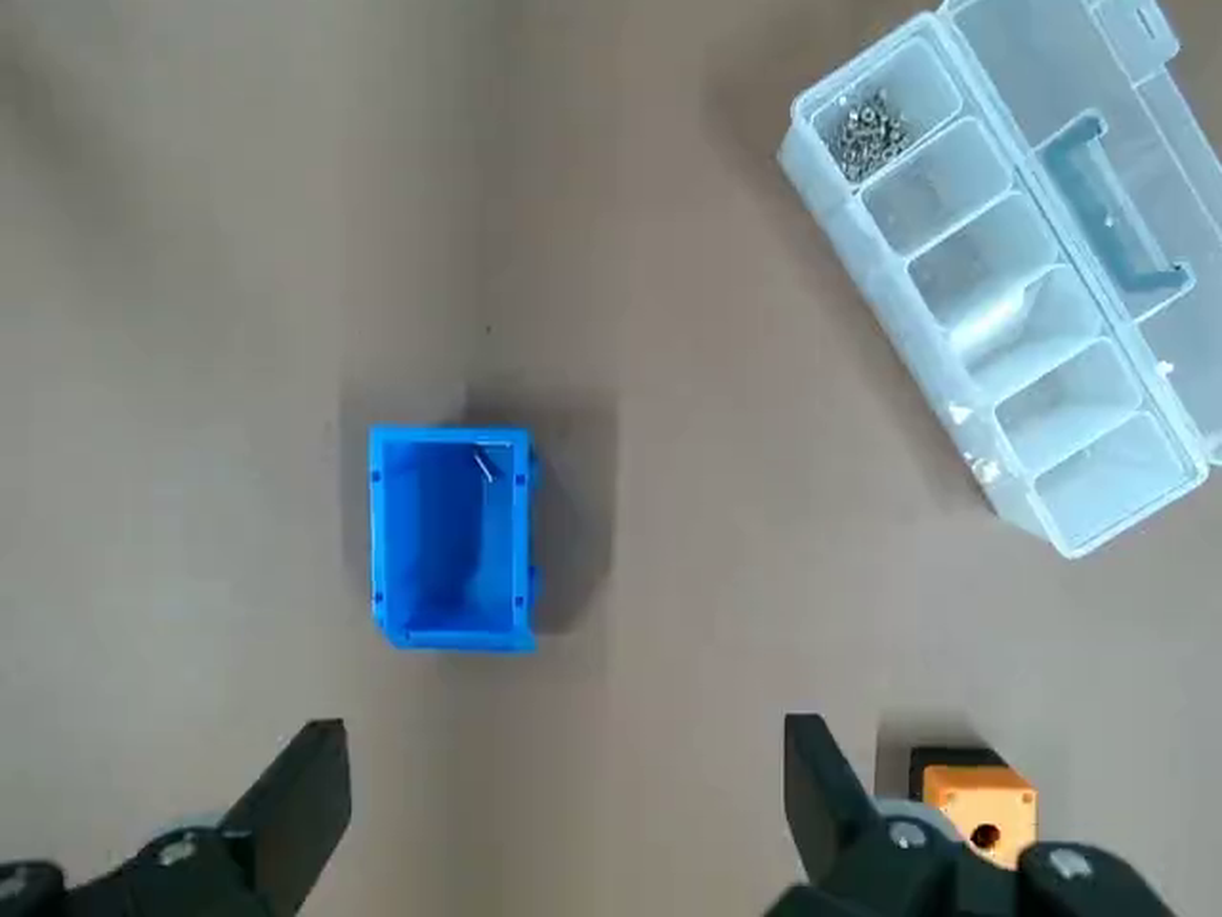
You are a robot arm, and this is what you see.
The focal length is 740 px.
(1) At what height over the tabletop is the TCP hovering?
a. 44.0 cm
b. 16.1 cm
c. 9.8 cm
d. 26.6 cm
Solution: a. 44.0 cm
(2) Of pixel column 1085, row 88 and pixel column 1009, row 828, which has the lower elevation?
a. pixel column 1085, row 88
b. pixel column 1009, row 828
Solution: a. pixel column 1085, row 88
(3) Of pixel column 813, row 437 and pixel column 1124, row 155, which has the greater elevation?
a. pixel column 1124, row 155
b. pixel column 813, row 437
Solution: a. pixel column 1124, row 155
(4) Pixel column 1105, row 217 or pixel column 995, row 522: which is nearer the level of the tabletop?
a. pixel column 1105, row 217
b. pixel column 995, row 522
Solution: b. pixel column 995, row 522
